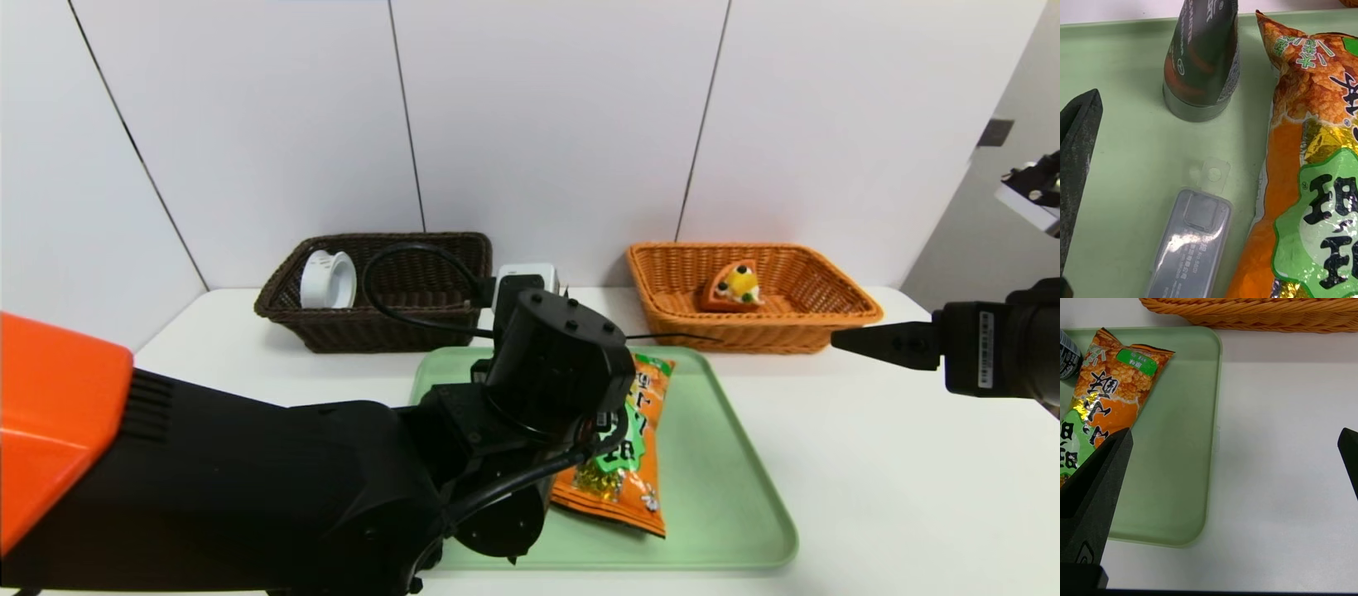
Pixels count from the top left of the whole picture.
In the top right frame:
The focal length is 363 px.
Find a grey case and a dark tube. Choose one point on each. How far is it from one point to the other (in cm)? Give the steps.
Grey case: pixel (1190, 251), depth ≈ 19.8 cm
Dark tube: pixel (1204, 21), depth ≈ 15.6 cm
Offset in the image plane ≈ 11.5 cm
Depth offset = 19.8 − 15.6 = 4.2 cm
Distance = √(offset in the image plane² + depth offset²) = √(11.5² + 4.2²) = 12.2 cm
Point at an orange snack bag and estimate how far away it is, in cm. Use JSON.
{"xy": [1324, 177], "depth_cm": 17.9}
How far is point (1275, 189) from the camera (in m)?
0.204
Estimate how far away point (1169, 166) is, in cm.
23.2
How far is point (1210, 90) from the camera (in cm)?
19.8
